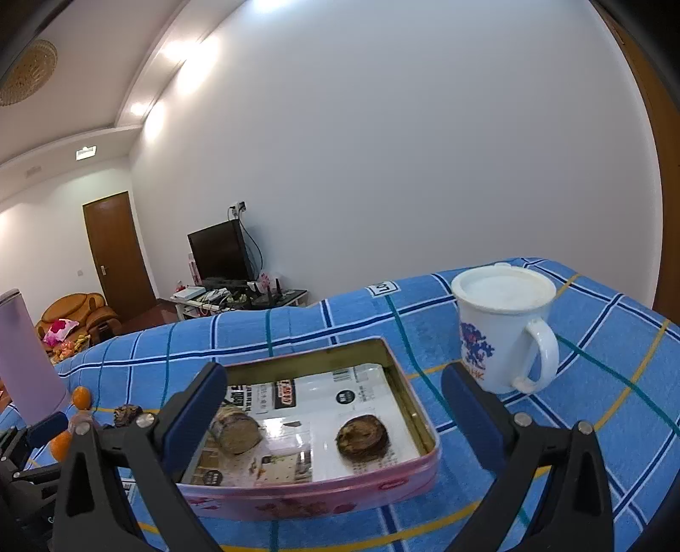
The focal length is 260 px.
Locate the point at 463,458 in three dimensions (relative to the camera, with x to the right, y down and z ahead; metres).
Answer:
(0.094, 0.121, 0.141)

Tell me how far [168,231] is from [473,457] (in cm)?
339.9

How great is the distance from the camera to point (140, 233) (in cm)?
347.2

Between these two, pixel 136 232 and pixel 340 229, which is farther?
pixel 136 232

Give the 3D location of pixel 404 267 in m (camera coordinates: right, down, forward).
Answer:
(0.352, -0.112, 1.237)

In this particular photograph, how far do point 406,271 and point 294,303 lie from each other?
0.719 meters

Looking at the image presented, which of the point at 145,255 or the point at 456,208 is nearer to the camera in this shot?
the point at 456,208

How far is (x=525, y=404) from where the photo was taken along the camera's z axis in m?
0.166

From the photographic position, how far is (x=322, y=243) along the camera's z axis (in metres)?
1.460

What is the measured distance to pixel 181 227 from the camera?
2.433m

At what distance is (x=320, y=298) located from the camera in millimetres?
1623

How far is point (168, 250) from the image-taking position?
287.1 cm

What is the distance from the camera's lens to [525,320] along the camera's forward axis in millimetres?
153

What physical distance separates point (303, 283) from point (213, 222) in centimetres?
105.8

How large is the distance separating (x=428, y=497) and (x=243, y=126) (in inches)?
76.77

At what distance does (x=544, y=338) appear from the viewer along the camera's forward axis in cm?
13.9

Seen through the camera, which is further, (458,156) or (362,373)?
(458,156)
